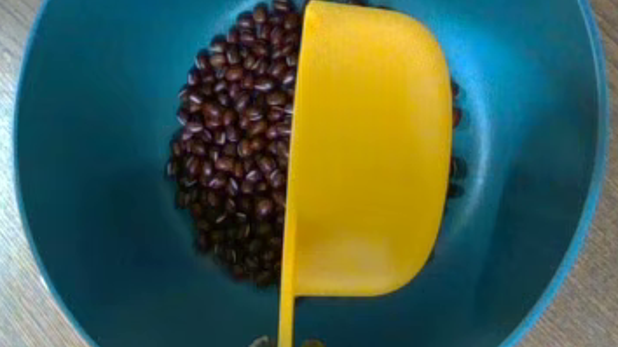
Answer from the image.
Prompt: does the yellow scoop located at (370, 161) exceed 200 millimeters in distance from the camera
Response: no

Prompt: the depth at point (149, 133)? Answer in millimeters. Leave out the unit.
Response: 217

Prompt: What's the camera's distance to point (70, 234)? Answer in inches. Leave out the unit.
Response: 7.1

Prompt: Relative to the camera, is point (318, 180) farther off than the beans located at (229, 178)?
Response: no

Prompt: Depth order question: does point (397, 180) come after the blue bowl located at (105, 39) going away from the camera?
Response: no

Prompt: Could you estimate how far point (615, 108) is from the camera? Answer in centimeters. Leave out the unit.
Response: 22.6

